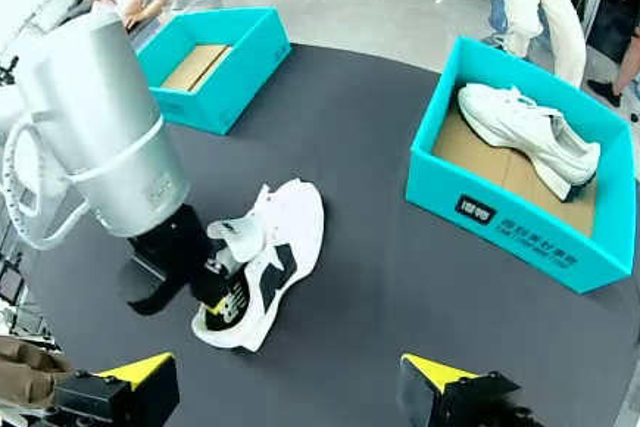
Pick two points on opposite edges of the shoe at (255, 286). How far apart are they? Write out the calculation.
Real size ≈ 23.9 cm
Endpoints: (245, 347), (272, 192)
Size in the image = √((272 − 245)² + (347 − 192)²) = 157 px
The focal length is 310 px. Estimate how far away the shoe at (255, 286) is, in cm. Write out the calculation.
Distance = focal length × real size / size in the image = 310 × 23.9 / 157 = 47.2 cm
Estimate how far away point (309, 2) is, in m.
1.953
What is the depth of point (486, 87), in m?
0.420
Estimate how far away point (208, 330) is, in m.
0.412
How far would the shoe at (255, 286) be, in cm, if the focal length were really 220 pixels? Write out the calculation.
Distance = focal length × real size / size in the image = 220 × 23.9 / 157 = 33.5 cm
